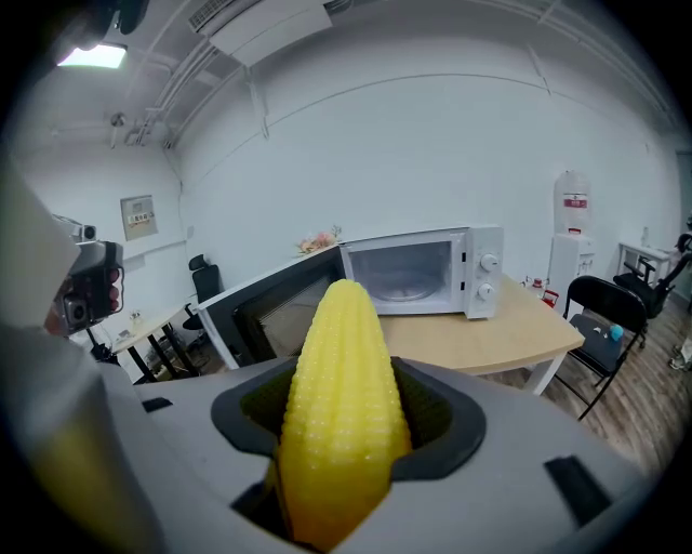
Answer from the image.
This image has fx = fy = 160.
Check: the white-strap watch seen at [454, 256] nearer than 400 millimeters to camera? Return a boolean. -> This photo doesn't show any white-strap watch.
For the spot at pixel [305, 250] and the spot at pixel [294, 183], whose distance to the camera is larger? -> It would be the spot at pixel [294, 183].
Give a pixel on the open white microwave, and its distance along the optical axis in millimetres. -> [416, 272], 656 millimeters
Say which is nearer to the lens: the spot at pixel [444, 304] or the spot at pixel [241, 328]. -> That would be the spot at pixel [241, 328].
